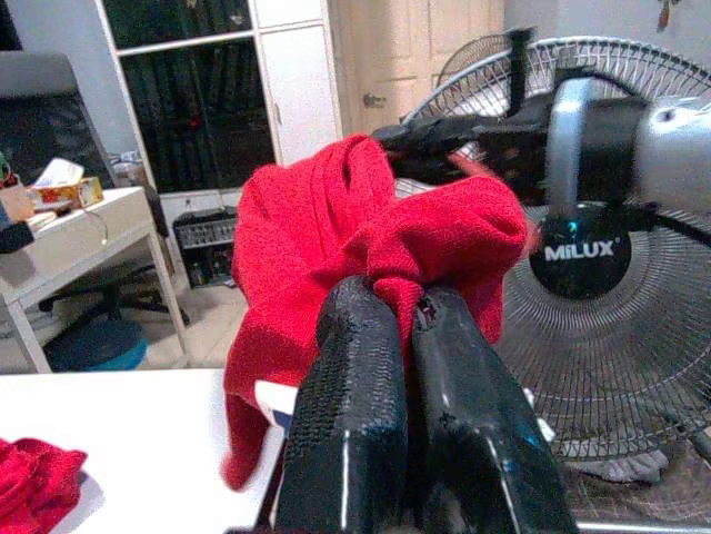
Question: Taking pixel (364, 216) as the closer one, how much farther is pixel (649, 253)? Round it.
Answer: That's about 31cm.

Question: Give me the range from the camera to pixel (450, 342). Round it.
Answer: About 7cm from the camera.

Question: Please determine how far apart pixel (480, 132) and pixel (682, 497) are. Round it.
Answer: Roughly 67cm in a straight line.

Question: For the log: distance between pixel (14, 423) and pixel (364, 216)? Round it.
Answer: roughly 41cm

